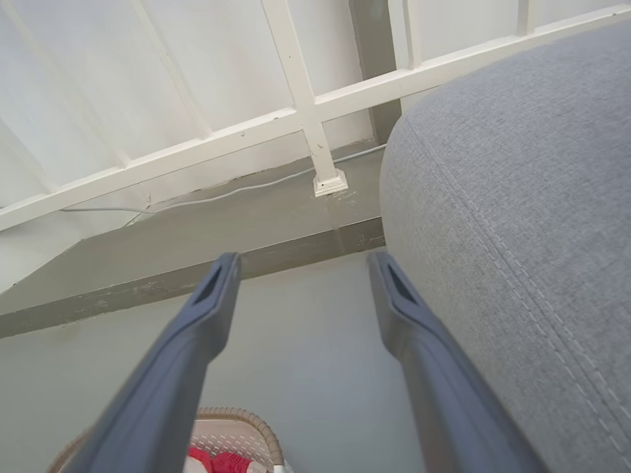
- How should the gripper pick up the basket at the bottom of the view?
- Grip it gently by its rim and keep it level so nothing falls out.
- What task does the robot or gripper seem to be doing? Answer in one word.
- Tidying
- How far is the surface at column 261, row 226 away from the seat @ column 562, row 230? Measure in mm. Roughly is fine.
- 559 millimeters
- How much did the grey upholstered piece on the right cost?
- Can't tell from the photo.
